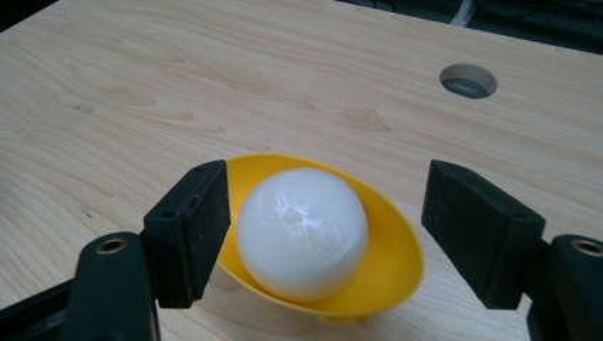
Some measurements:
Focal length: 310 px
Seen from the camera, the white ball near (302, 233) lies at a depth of 5.6 inches.
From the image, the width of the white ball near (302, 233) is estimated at 2.4 inches.
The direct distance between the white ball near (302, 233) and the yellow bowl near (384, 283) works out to 1.9 inches.
